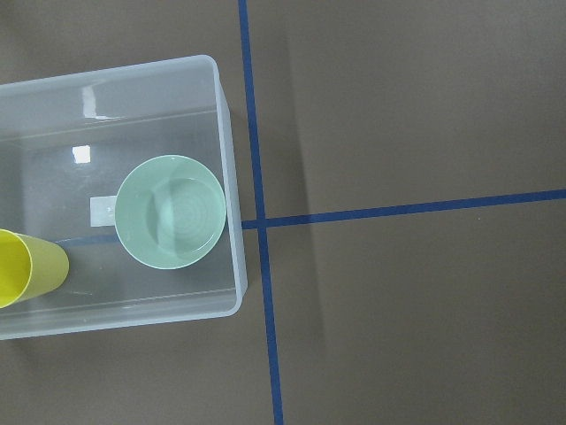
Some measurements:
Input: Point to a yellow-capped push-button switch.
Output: not in view
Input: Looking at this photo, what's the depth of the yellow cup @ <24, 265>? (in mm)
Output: 467 mm
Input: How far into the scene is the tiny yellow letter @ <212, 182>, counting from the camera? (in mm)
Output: no tiny yellow letter in view
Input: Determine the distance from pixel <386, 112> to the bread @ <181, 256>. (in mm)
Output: bread not found
